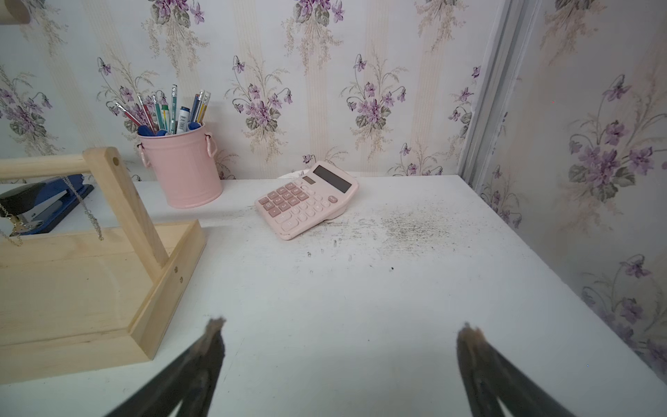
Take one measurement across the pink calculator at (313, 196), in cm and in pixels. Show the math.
Real size ~ 14.8 cm
Opposite edges: (268, 223), (350, 175)
Size in the image = sqrt((350 - 268)**2 + (223 - 175)**2) = 95 px
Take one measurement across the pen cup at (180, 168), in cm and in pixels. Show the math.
Real size ~ 11.3 cm
Opposite edges: (175, 134), (187, 207)
Size in the image = sqrt((187 - 175)**2 + (207 - 134)**2) = 74 px
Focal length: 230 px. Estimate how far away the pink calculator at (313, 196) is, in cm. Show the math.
Distance = focal length * real size / size in the image = 230 * 14.8 / 95 = 35.8 cm
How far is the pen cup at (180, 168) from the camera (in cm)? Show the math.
Distance = focal length * real size / size in the image = 230 * 11.3 / 74 = 35.1 cm
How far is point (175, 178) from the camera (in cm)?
37.0
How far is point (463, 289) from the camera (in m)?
0.259
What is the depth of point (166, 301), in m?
0.229
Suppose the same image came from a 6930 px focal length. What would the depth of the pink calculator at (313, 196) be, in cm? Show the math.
Distance = focal length * real size / size in the image = 6930 * 14.8 / 95 = 1079.6 cm
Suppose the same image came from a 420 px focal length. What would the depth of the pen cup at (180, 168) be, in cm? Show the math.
Distance = focal length * real size / size in the image = 420 * 11.3 / 74 = 64.1 cm
